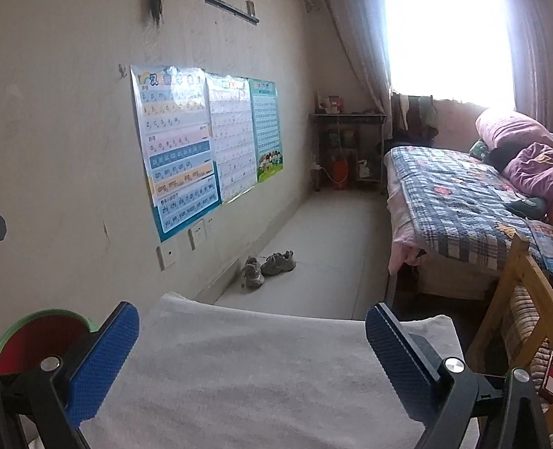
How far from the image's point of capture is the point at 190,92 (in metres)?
0.92

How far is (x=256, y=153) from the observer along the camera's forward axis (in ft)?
4.86

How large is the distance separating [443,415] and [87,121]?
2.594 ft

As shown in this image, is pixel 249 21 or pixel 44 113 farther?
pixel 249 21

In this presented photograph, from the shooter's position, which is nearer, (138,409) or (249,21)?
(138,409)

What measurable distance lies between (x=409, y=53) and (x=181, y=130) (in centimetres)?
251.3

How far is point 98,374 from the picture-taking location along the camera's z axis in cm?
6.6

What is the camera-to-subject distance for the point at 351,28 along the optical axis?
2166 mm

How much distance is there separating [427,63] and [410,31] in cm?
36.4

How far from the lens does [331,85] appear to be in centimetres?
253.7

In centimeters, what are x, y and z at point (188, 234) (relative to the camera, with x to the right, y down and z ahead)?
(-32.5, 3.5, 100.8)

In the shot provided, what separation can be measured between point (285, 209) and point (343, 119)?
1.25 m

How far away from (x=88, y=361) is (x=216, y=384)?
313 millimetres

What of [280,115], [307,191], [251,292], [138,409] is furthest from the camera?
[307,191]

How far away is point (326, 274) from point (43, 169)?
3.990ft

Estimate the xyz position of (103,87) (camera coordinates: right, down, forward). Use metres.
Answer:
(-0.454, -0.373, 0.579)

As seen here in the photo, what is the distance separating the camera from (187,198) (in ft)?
3.24

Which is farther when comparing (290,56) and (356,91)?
(356,91)

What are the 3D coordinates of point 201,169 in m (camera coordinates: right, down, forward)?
(-0.287, -0.215, 1.049)

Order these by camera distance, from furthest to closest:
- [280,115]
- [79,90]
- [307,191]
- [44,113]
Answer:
[307,191] → [280,115] → [79,90] → [44,113]

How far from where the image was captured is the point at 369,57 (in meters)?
2.23

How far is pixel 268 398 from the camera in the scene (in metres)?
0.30

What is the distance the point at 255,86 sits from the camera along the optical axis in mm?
1395
